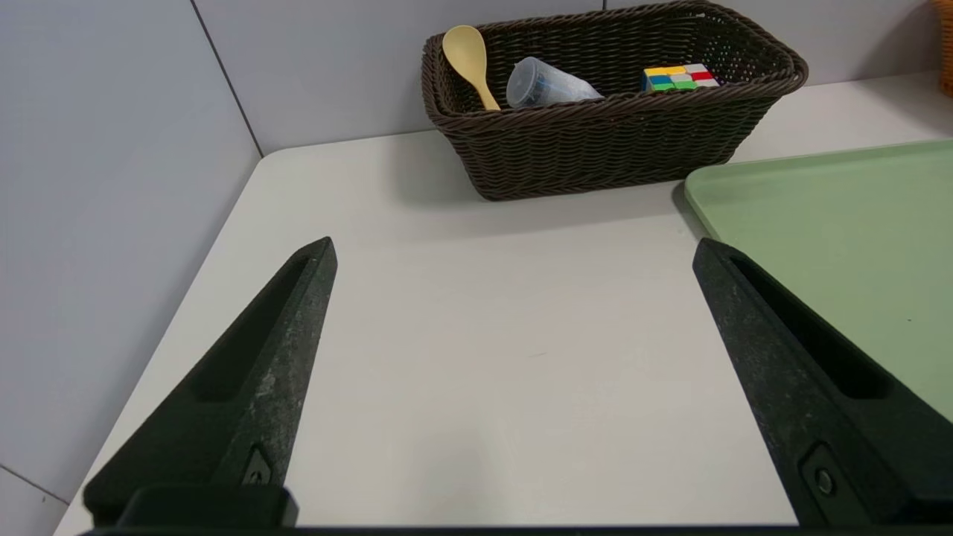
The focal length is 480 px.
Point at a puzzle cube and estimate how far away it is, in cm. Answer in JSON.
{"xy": [683, 77], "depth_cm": 43.7}
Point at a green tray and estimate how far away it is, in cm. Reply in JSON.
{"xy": [838, 217], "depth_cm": 37.2}
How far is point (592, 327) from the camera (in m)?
0.324
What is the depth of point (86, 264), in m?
0.318
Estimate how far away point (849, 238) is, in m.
0.355
